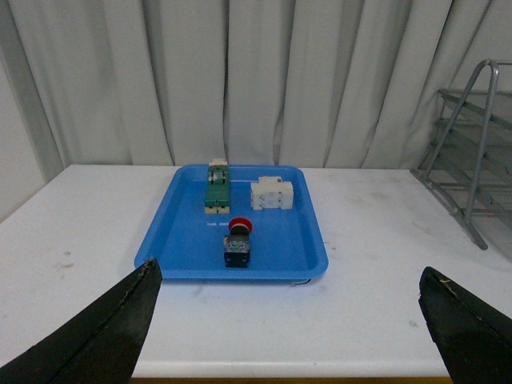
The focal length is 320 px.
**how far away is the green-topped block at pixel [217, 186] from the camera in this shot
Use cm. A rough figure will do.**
Estimated at 60 centimetres.

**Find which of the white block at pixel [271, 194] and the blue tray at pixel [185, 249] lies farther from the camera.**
The white block is farther.

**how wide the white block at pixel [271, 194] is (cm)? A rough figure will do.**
roughly 8 centimetres

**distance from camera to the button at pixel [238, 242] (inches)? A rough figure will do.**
Approximately 18 inches.

